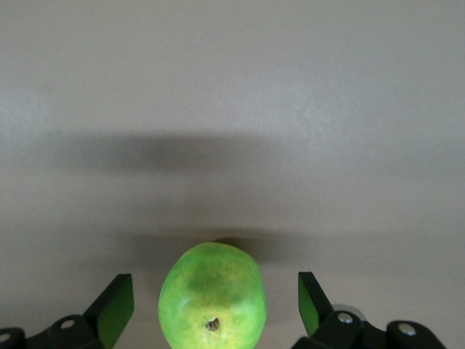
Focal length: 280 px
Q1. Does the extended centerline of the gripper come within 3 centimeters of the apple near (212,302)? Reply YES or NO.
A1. YES.

